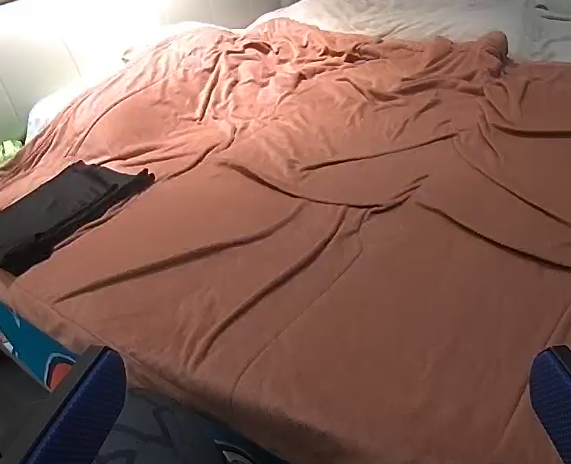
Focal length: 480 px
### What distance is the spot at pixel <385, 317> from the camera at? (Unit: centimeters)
I'd say 35.4 centimeters.

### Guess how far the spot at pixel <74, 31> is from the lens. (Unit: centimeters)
Roughly 134.3 centimeters from the viewpoint.

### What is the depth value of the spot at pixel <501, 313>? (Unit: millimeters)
The spot at pixel <501, 313> sits about 328 millimeters away.

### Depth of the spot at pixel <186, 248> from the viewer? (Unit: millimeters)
Depth: 514 millimeters.

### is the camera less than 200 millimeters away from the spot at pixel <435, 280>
No

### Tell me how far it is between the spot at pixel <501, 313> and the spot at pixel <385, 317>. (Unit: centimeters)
I'd say 8.4 centimeters.

